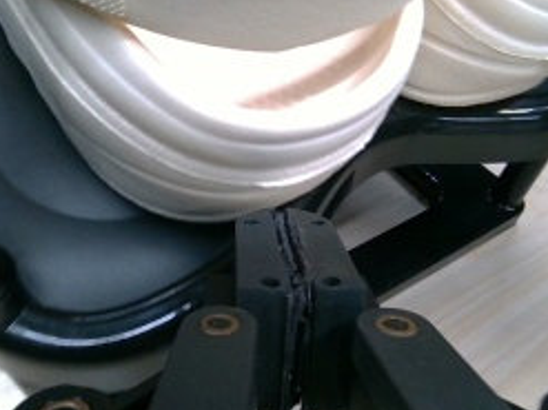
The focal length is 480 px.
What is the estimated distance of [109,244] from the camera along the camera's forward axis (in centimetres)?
11.8

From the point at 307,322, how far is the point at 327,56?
0.069 m

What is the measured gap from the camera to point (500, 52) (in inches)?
5.58

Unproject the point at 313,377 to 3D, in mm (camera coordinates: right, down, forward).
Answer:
(6, 28, 78)

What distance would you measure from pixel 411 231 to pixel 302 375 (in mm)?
194

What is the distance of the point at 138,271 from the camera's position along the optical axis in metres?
0.116

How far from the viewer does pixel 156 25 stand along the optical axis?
0.092 m

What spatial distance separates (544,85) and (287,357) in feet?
0.487

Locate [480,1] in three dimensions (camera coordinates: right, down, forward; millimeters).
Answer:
(54, -53, 132)

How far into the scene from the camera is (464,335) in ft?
0.770

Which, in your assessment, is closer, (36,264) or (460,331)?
(36,264)

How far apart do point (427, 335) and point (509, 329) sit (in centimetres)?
20.1

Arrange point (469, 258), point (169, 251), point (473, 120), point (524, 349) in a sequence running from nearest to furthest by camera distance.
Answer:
point (169, 251), point (473, 120), point (524, 349), point (469, 258)

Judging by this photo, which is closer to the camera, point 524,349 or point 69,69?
point 69,69

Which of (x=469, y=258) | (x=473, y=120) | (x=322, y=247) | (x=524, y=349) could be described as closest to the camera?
(x=322, y=247)

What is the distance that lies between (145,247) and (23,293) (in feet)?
0.100

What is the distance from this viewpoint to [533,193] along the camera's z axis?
0.308m

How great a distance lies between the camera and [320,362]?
77 mm

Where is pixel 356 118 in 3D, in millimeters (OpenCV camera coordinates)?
(20, -21, 120)

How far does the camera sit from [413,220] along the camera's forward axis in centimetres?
26.4

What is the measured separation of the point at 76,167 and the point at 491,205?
0.232 m

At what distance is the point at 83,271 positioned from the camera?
0.113 m
